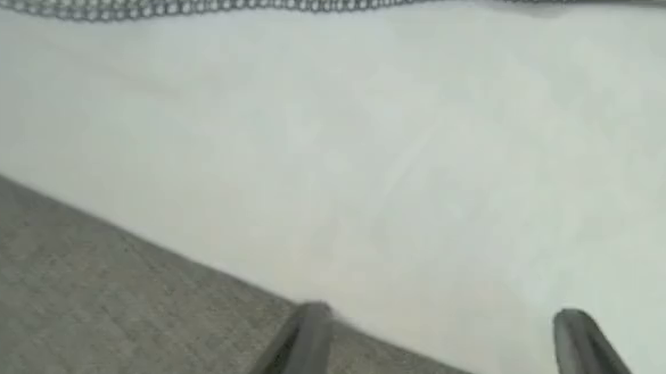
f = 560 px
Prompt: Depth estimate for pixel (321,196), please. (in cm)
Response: 12.9

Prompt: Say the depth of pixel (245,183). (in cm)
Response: 12.8

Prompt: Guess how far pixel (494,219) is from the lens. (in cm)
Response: 12.8

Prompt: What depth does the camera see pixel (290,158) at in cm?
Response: 13.1

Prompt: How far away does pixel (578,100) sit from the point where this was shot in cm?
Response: 13.6

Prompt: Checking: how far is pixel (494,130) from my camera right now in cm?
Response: 13.4

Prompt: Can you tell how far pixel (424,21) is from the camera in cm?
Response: 14.1

